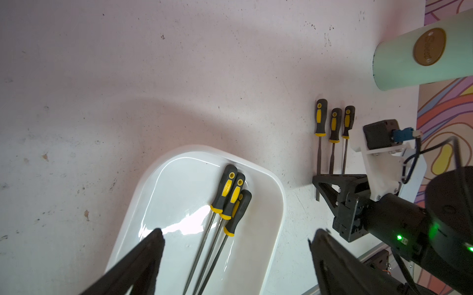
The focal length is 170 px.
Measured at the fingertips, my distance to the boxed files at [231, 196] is 12.9 centimetres.
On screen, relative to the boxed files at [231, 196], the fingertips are lower.
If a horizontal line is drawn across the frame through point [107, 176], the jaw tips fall below it.
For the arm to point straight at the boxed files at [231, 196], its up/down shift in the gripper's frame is 7.1 centimetres down.
